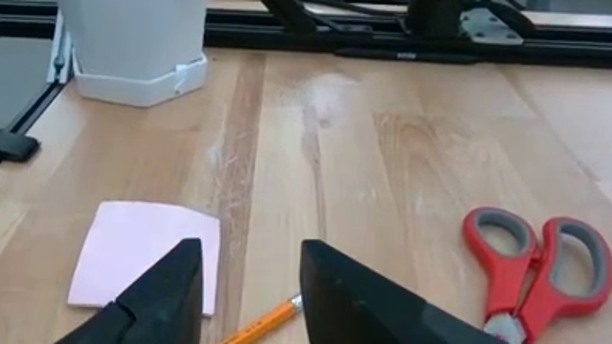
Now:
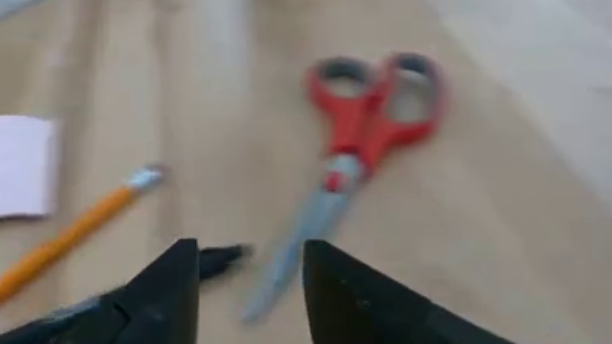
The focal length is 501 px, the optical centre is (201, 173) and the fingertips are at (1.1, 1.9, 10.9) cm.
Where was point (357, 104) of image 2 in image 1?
[518, 264]
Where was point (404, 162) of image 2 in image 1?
[567, 337]
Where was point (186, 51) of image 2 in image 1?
[338, 170]
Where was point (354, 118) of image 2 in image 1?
[515, 278]
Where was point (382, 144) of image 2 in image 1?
[547, 314]
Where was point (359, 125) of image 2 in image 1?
[519, 287]
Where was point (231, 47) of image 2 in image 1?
[381, 173]
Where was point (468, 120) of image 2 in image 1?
out of view
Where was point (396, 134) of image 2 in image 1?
[561, 307]
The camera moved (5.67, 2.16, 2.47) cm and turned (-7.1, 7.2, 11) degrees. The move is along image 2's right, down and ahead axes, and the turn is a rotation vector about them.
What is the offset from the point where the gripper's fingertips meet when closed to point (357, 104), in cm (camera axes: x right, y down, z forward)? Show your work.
Same point in image 1: (518, 264)
Lens distortion: small
Without the rotation = (518, 264) rotated by (7.1, -7.2, -11) degrees = (439, 146)
Shift in x = 439 - 357 = 82 px
Pixels from centre = 439 - 201 = 238 px
Depth = (focal length · move right - pixels from centre · move ahead) / shift = (501 · 5.67 - 238 · 2.47) / 82 = (2840.67 - 587.86) / 82 = 2252.81 / 82 = 27.5 cm
Right of the camera = (x - centre x) · depth / focal length = (357 - 201) · 27.5 / 501 = 8.6 cm
Down from the camera = (y - centre y) · depth / focal length = (104 - 173) · 27.5 / 501 = -3.8 cm
From the fingertips = (right, down, depth) - fingertips = (8.6, -3.8, 27.5) - (1.1, 1.9, 10.9) = (7.5, -5.7, 16.6) cm
Is that point where the fingertips would close? no
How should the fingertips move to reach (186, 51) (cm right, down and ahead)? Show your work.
Same point in image 1: (338, 170)
Lens distortion: small
Without the rotation = (338, 170) rotated by (7.1, -7.2, -11) degrees = (265, 89)
Shift in x = 265 - 186 = 79 px
Pixels from centre = 265 - 201 = 64 px
Depth = (focal length · move right - pixels from centre · move ahead) / shift = (501 · 5.67 - 64 · 2.47) / 79 = (2840.67 - 158.08) / 79 = 2682.59 / 79 = 34.0 cm
Right of the camera = (x - centre x) · depth / focal length = (186 - 201) · 34.0 / 501 = -1.0 cm
Down from the camera = (y - centre y) · depth / focal length = (51 - 173) · 34.0 / 501 = -8.3 cm
From the fingertips = (right, down, depth) - fingertips = (-1.0, -8.3, 34.0) - (1.1, 1.9, 10.9) = (-2.1, -10.2, 23.1) cm
Is that point where the fingertips would close? no
